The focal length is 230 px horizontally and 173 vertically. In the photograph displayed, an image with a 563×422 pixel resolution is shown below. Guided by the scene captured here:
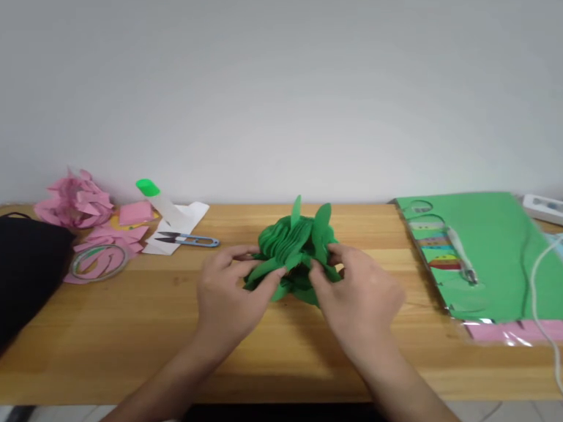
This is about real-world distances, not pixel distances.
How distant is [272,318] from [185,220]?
10.27 inches

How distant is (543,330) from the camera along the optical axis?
26.7cm

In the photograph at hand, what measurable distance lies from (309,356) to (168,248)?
30.5 cm

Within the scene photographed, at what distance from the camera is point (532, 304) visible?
0.966 feet

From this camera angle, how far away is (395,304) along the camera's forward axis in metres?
0.185

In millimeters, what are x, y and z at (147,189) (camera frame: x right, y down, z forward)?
(-193, -40, 343)

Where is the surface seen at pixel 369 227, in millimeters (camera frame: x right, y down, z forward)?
(169, 44, 435)

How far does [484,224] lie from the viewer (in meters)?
0.398

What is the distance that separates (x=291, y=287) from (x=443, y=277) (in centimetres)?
23.7

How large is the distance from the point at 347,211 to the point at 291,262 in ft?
0.835

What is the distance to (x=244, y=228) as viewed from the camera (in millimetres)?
419

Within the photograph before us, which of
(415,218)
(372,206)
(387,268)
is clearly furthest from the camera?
(372,206)

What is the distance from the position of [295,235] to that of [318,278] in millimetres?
60

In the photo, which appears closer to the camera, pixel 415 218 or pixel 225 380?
pixel 225 380

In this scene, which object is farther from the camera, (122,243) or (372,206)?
(372,206)

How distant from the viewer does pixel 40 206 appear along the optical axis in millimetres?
379

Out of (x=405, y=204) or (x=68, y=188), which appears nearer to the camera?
(x=68, y=188)

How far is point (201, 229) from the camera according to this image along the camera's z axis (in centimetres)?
42.5

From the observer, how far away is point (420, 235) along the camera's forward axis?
399mm

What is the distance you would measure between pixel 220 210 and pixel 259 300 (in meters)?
0.292

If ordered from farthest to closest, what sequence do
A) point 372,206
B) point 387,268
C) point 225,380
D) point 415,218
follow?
1. point 372,206
2. point 415,218
3. point 387,268
4. point 225,380

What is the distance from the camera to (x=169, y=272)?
0.364 meters

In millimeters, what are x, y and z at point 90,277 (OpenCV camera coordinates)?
(-299, 141, 357)
